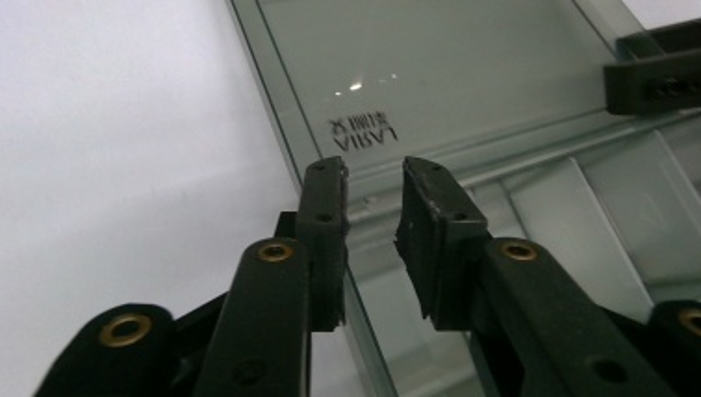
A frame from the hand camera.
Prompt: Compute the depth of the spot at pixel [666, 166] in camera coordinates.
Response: ~16.6 centimetres

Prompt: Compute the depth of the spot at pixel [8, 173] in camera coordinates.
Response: ~14.2 centimetres

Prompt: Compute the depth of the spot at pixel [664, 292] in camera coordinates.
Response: ~17.4 centimetres

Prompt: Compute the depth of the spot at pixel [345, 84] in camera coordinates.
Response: ~18.4 centimetres

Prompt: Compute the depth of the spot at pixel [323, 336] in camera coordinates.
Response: ~15.1 centimetres

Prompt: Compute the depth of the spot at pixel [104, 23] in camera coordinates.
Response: ~16.8 centimetres

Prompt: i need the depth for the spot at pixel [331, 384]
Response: ~14.6 centimetres

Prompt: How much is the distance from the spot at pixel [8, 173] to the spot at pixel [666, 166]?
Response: ~25.4 centimetres

